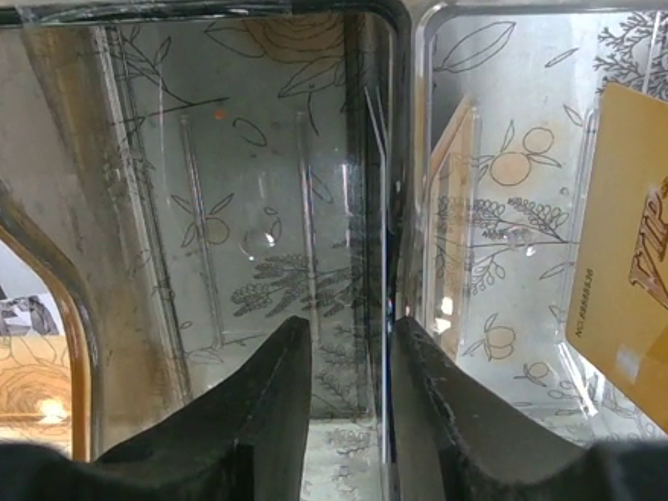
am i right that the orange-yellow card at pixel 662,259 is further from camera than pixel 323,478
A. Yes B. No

B

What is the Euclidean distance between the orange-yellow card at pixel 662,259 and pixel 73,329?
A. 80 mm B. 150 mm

B

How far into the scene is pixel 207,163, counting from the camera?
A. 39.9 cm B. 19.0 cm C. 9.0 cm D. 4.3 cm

B

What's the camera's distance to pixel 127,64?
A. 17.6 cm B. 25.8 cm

A

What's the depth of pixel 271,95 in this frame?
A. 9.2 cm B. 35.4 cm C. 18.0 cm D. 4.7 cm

C

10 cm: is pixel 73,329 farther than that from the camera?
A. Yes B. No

A

